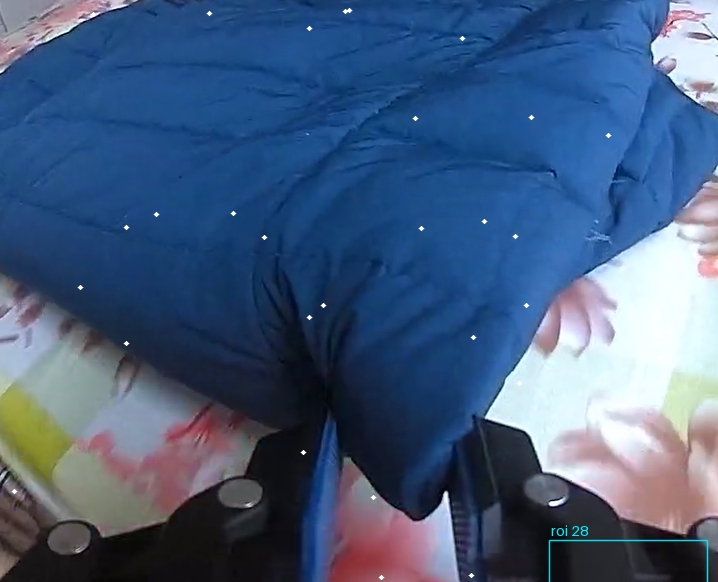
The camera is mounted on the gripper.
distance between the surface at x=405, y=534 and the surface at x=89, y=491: 116 mm
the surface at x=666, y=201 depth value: 199 mm
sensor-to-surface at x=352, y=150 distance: 171 mm
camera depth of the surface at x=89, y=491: 182 mm
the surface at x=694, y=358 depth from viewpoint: 165 mm
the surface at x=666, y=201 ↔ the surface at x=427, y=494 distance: 160 mm
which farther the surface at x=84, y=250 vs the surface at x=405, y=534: The surface at x=84, y=250
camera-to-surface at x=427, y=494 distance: 106 mm
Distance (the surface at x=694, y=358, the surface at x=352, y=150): 132 mm
